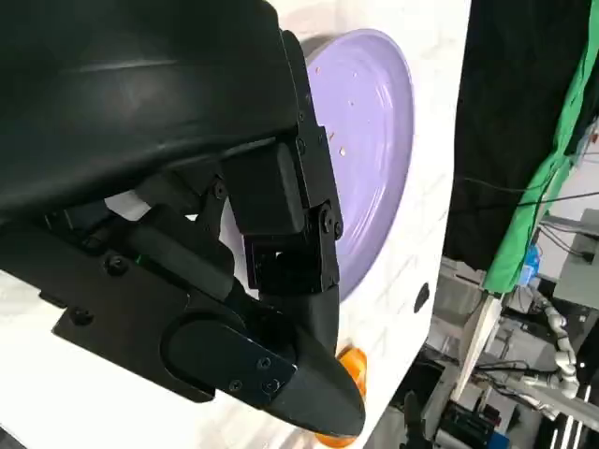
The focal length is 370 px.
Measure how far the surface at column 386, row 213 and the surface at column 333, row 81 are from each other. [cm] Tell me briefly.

Around 15 cm.

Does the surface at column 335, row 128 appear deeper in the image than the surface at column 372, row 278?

Nope.

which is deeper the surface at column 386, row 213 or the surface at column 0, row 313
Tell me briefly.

The surface at column 386, row 213 is further.

